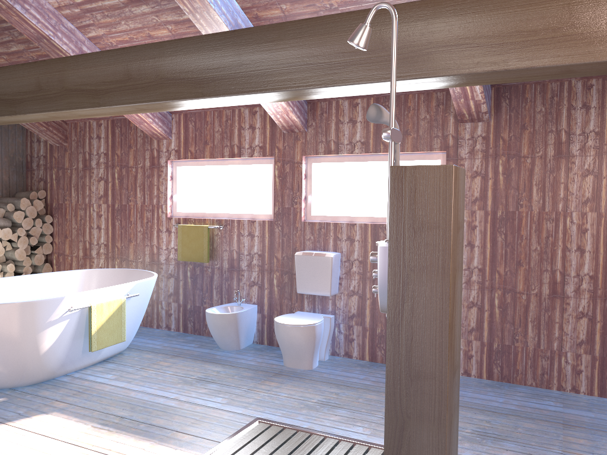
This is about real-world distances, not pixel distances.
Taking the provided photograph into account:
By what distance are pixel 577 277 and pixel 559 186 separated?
65 centimetres

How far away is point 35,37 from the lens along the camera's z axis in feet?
13.5

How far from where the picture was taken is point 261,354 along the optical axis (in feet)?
15.1

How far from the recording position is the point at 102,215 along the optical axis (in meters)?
5.81

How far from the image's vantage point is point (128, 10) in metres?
3.94

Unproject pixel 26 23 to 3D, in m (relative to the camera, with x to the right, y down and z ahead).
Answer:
(-2.09, -1.54, 3.96)

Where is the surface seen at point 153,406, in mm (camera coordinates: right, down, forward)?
(-967, 1155, 3396)

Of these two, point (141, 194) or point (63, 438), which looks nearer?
point (63, 438)

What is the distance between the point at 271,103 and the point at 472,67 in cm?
204

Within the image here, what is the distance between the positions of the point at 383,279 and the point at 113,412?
2.08 m

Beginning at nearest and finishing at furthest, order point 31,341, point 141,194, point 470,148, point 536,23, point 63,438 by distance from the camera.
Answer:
point 536,23, point 63,438, point 31,341, point 470,148, point 141,194

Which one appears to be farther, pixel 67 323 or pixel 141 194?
pixel 141 194

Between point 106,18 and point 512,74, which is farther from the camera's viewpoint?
point 106,18

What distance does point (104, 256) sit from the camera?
581 centimetres

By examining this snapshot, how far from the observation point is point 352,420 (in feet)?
10.5

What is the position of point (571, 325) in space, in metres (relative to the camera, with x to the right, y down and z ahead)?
(1.90, 0.70, 3.74)

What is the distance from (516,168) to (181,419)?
114 inches

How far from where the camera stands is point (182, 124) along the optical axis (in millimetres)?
5260

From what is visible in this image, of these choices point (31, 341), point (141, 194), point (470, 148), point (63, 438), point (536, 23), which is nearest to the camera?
point (536, 23)

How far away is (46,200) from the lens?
622cm

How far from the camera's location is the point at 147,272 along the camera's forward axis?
5.03 m

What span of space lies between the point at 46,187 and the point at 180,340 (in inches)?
106

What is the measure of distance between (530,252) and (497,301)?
0.44m
